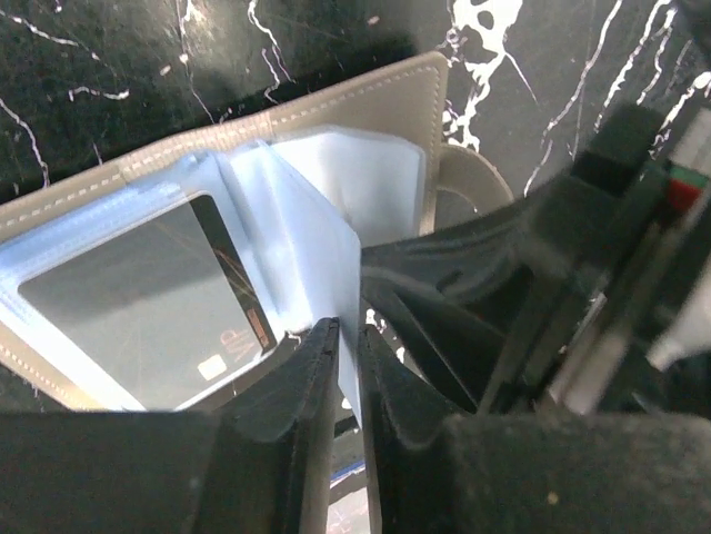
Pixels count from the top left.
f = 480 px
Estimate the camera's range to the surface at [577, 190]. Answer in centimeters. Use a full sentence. Seen from the camera, the surface at [577, 190] lies at a depth of 9.1 centimeters.
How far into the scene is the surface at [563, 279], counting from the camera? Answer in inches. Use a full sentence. Looking through the camera, the surface at [563, 279] is about 3.4 inches away.
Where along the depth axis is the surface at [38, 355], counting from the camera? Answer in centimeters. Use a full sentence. Along the camera's viewing axis, the surface at [38, 355] is 14.9 centimeters out.
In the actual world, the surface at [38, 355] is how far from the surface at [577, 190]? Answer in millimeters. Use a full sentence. Measured in 3D, the distance from the surface at [38, 355] to the surface at [577, 190] is 159 millimeters.
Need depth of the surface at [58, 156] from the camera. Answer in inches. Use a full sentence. Relative to the camera, the surface at [58, 156] sits at a depth of 4.7 inches.
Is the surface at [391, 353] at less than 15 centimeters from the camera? yes
